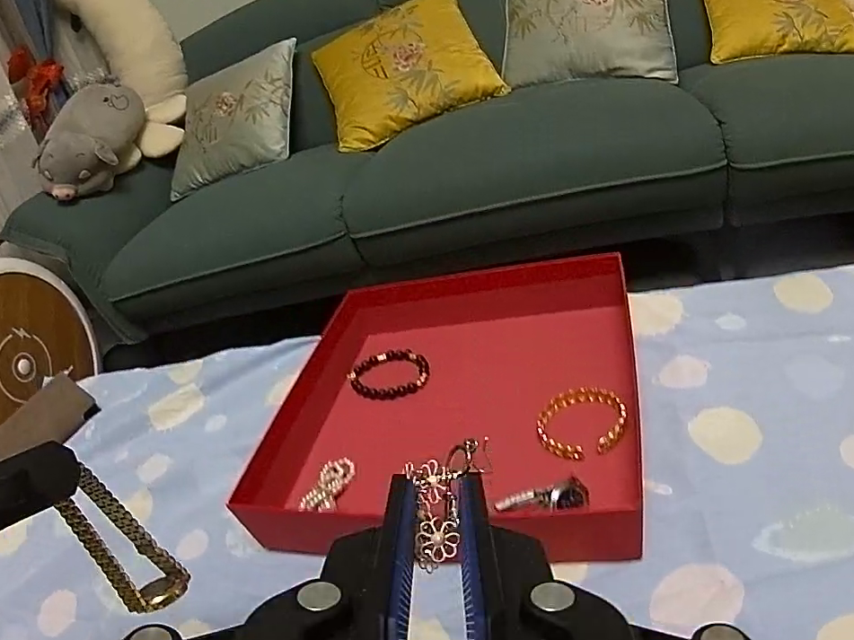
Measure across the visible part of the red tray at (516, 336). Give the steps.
True size ≈ 25.0 cm
Opposite edges: (274, 418), (638, 406)
Apparent size = √((638 − 274)² + (418 − 406)²) = 364 px
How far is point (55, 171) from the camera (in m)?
1.13
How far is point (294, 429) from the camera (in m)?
0.39
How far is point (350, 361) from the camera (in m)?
0.48
